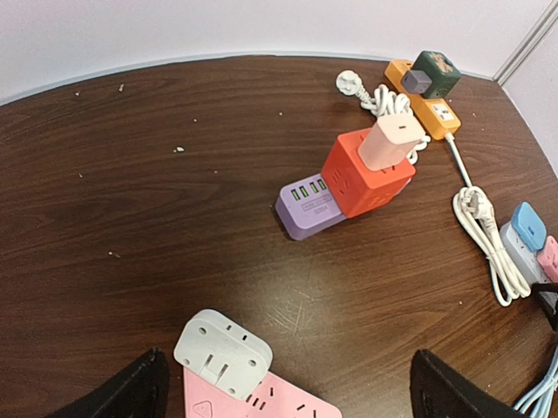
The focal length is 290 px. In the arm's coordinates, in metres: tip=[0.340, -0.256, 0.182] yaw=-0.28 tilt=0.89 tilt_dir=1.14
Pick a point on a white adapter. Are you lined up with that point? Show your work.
White adapter: pixel (223, 353)
Going straight down, the gripper lands at: (263, 360)
Gap right in the image ≈ -0.027 m
Gap up in the image ≈ 0.004 m
Image right, in the arm's axes = (cos(yaw), sin(yaw)) = (cos(-0.28), sin(-0.28)) = (0.961, -0.276)
Image up, in the arm's axes = (-sin(yaw), cos(yaw)) = (0.276, 0.961)
Move = gap right * image right + gap up * image up = -0.027 * (0.961, -0.276) + 0.004 * (0.276, 0.961) = (-0.025, 0.011) m
Target = tip + move = (0.340, -0.256) + (-0.025, 0.011) = (0.315, -0.245) m
Distance to move = sqrt((-0.025)^2 + 0.011^2) = 0.027 m
Lined up (within 0.02 m)? 0.027 >= 0.02, so no
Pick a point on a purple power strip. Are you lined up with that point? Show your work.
Purple power strip: pixel (307, 208)
Going straight down, the gripper lands at: (263, 360)
Gap right in the image ≈ 0.042 m
Gap up in the image ≈ 0.139 m
Image right, in the arm's axes = (cos(yaw), sin(yaw)) = (cos(-0.28), sin(-0.28)) = (0.961, -0.276)
Image up, in the arm's axes = (-sin(yaw), cos(yaw)) = (0.276, 0.961)
Move = gap right * image right + gap up * image up = 0.042 * (0.961, -0.276) + 0.139 * (0.276, 0.961) = (0.079, 0.122) m
Target = tip + move = (0.340, -0.256) + (0.079, 0.122) = (0.419, -0.134) m
Distance to move = sqrt(0.079^2 + 0.122^2) = 0.145 m
Lined up (within 0.02 m)? 0.145 >= 0.02, so no
